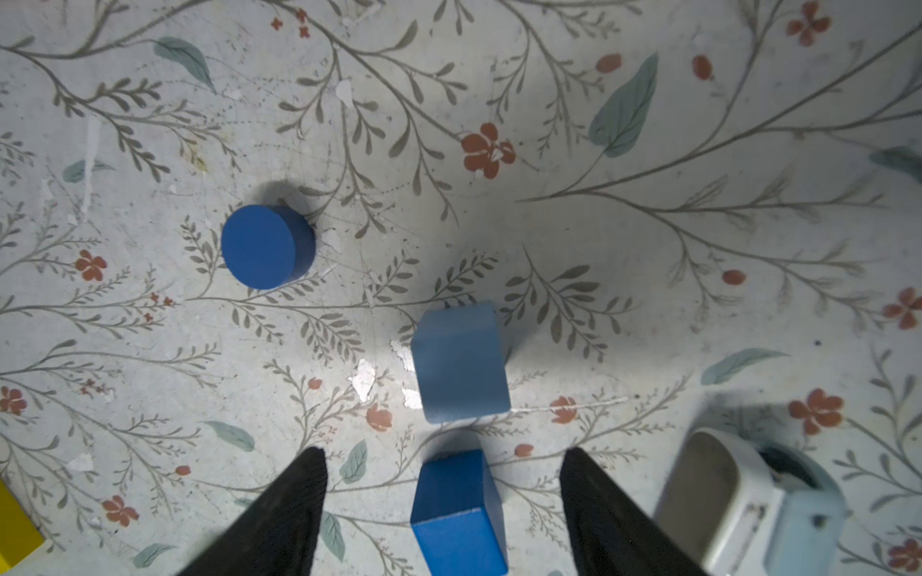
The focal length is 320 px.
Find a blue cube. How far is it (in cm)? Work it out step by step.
Pixel: (456, 346)
Edge pixels: (415, 370), (502, 356)
Apparent size = sqrt((502 - 415)^2 + (370 - 356)^2) = 88 px
Physical size: about 2.9 cm
Distance = focal length * physical size / apparent size = 320 * 2.9 / 88 = 10.5 cm
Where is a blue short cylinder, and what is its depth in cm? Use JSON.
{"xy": [267, 234], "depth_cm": 11.9}
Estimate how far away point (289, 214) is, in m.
0.125
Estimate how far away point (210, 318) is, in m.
0.144
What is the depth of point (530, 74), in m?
0.115
